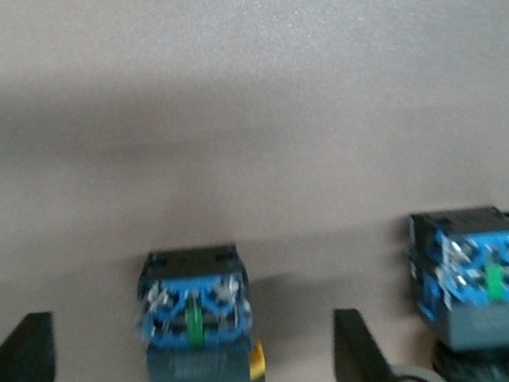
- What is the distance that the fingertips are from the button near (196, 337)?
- 0.8 centimetres.
